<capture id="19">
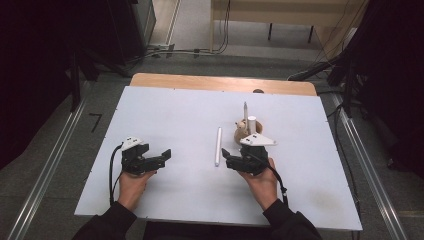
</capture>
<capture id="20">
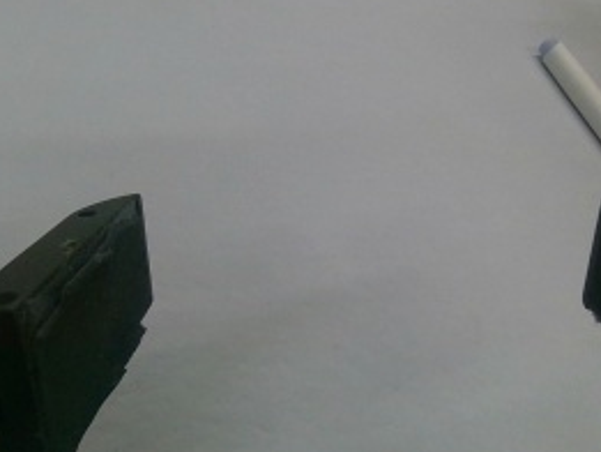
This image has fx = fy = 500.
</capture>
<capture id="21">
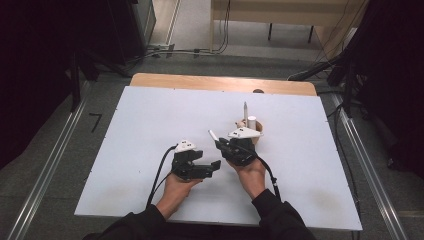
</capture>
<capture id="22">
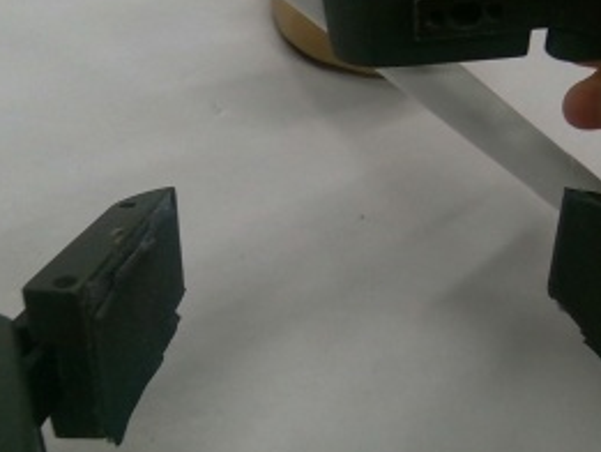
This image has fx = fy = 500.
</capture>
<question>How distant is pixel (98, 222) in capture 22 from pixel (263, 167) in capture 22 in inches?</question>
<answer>Roughly 4 inches.</answer>
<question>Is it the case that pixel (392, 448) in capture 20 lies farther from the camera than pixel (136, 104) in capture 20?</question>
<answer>Nope</answer>
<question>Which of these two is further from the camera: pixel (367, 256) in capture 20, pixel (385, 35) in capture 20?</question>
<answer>Pixel (385, 35) in capture 20 sits farther back.</answer>
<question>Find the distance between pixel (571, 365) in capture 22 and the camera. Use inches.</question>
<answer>Roughly 7 inches.</answer>
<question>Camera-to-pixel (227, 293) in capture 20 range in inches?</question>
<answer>That's 6 inches.</answer>
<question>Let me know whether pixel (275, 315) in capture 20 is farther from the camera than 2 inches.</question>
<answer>Yep</answer>
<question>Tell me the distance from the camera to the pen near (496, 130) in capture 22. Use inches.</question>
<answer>4 inches.</answer>
